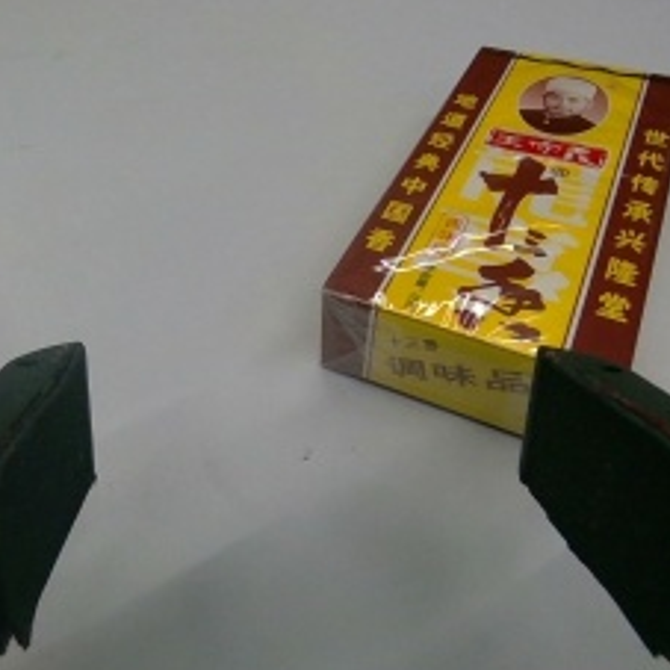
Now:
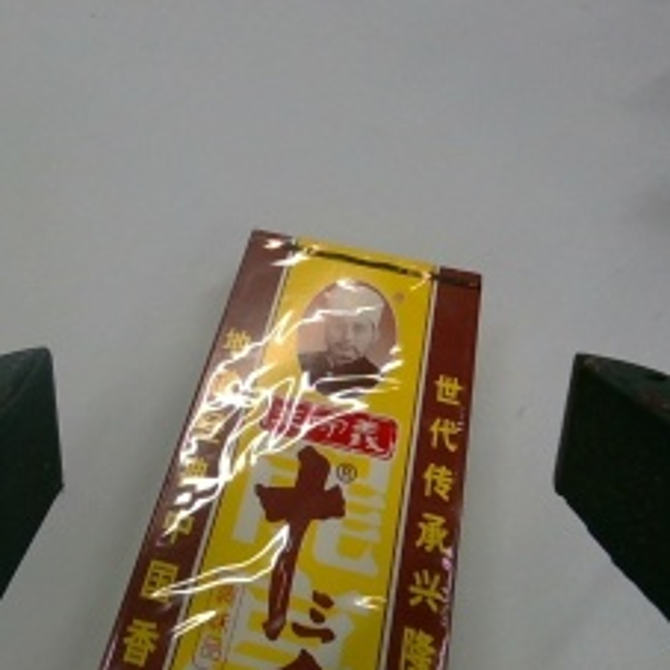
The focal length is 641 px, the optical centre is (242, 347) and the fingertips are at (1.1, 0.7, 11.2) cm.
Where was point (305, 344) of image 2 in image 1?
[526, 105]
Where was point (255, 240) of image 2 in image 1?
[483, 52]
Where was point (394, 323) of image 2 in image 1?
[606, 99]
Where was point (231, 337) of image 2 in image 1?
[462, 98]
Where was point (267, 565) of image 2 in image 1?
[488, 212]
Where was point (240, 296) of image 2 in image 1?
[470, 78]
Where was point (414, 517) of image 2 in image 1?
[622, 201]
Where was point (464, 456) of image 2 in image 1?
out of view
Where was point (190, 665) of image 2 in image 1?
[421, 255]
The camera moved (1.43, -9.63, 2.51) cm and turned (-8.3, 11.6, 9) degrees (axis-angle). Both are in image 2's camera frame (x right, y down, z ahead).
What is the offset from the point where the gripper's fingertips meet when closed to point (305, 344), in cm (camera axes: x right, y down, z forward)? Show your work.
In image 1: (526, 105)
Lens distortion: small
Without the rotation = (526, 105) rotated by (8.3, -11.6, -9) degrees = (348, -22)
Shift in y = -22 − 344 = -366 px
Pixels from centre = -22 − 347 = -369 px
Depth = (focal length × move down − pixels from centre × move ahead) / shift = (641 × (-9.63) − (-369) × 2.51) / (-366) = (-6172.83 − (-926.19)) / (-366) = -5246.64 / (-366) = 14.3 cm
Right of the camera = (x − centre x) × depth / focal length = (305 − 242) × 14.3 / 641 = 1.4 cm
Down from the camera = (y − centre y) × depth / focal length = (344 − 347) × 14.3 / 641 = -0.1 cm
From the fingertips = (right, down, depth) − fingertips = (1.4, -0.1, 14.3) − (1.1, 0.7, 11.2) = (0.3, -0.8, 3.1) cm
If I closed now, would that point be between the fingertips? no
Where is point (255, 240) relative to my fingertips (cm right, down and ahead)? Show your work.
In image 1: (483, 52)
Lens distortion: small
Without the rotation = (483, 52) rotated by (8.3, -11.6, -9) degrees = (301, -78)
Shift in y = -78 − 240 = -318 px
Pixels from centre = -78 − 347 = -425 px
Depth = (focal length × move down − pixels from centre × move ahead) / shift = (641 × (-9.63) − (-425) × 2.51) / (-318) = (-6172.83 − (-1066.75)) / (-318) = -5106.08 / (-318) = 16.1 cm
Right of the camera = (x − centre x) × depth / focal length = (255 − 242) × 16.1 / 641 = 0.3 cm
Down from the camera = (y − centre y) × depth / focal length = (240 − 347) × 16.1 / 641 = -2.7 cm
From the fingertips = (right, down, depth) − fingertips = (0.3, -2.7, 16.1) − (1.1, 0.7, 11.2) = (-0.8, -3.4, 4.9) cm
If I closed now, would that point be between the fingertips? no
